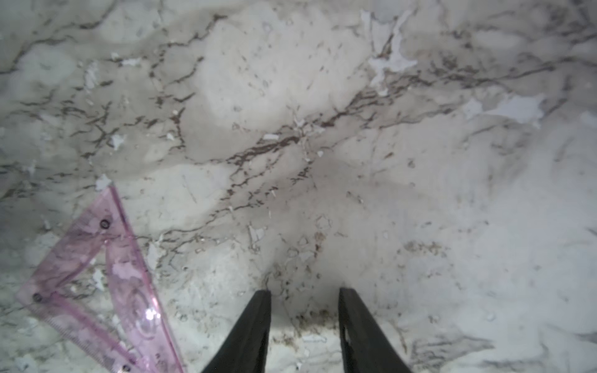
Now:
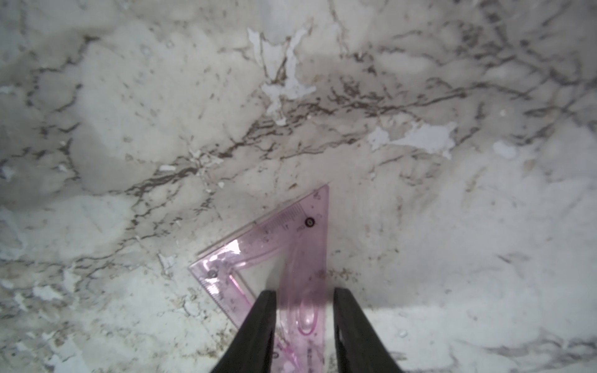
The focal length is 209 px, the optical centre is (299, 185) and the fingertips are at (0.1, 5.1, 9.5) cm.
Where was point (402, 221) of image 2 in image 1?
[492, 191]
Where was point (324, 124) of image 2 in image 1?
[423, 95]
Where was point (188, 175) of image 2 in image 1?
[290, 143]
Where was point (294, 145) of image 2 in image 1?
[393, 115]
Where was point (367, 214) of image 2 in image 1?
[459, 184]
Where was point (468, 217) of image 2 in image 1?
[557, 187]
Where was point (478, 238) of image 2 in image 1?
[568, 209]
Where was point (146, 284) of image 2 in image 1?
[231, 260]
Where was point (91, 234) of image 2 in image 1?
[185, 204]
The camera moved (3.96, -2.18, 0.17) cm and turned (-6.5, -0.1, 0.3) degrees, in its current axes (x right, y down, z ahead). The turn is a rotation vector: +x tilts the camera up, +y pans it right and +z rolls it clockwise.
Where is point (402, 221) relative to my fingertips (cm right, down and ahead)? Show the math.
Match in image 1: (492, 191)
Lens distortion: small
Corrected for the turn = (492, 191) rotated by (6.5, 0.1, -0.3) degrees = (493, 166)
Shift in x = 493 - 402 = 91 px
Pixels from centre = 493 - 299 = 194 px
Depth = (focal length * move right - pixels from centre * move ahead) / shift = (209 * 3.96 - 194 * 0.17) / 91 = (827.64 - 32.98) / 91 = 794.66 / 91 = 8.7 cm
Right of the camera = (x - centre x) * depth / focal length = (402 - 299) * 8.7 / 209 = 4.3 cm
Down from the camera = (y - centre y) * depth / focal length = (221 - 185) * 8.7 / 209 = 1.5 cm
Offset = (right, down, depth) - fingertips = (4.3, 1.5, 8.7) - (0.1, 5.1, 9.5) = (4.2, -3.6, -0.8) cm
Between the fingers? no
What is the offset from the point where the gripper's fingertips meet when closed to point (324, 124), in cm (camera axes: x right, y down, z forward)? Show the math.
Match in image 1: (423, 95)
Lens distortion: small
Corrected for the turn = (423, 95) rotated by (6.5, 0.1, -0.3) degrees = (430, 64)
Shift in x = 430 - 324 = 106 px
Pixels from centre = 430 - 299 = 131 px
Depth = (focal length * move right - pixels from centre * move ahead) / shift = (209 * 3.96 - 131 * 0.17) / 106 = (827.64 - 22.27) / 106 = 805.37 / 106 = 7.6 cm
Right of the camera = (x - centre x) * depth / focal length = (324 - 299) * 7.6 / 209 = 0.9 cm
Down from the camera = (y - centre y) * depth / focal length = (124 - 185) * 7.6 / 209 = -2.2 cm
Offset = (right, down, depth) - fingertips = (0.9, -2.2, 7.6) - (0.1, 5.1, 9.5) = (0.8, -7.3, -1.9) cm
Between the fingers? no
